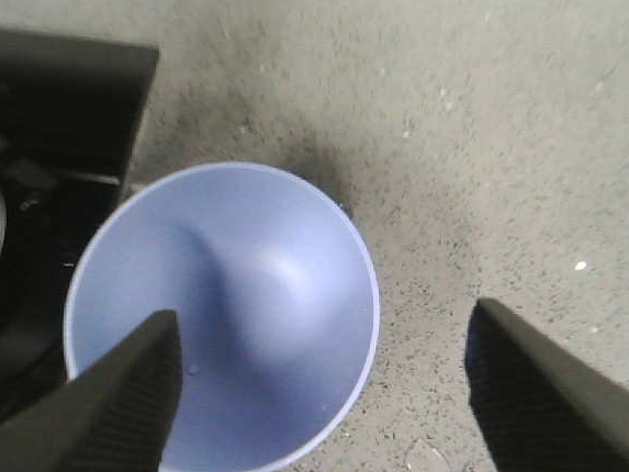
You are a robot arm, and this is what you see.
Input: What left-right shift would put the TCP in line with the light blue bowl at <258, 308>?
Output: 3.9 centimeters to the left
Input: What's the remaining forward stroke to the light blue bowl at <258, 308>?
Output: 17.7 centimeters
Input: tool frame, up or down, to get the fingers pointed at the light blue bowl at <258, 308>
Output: down
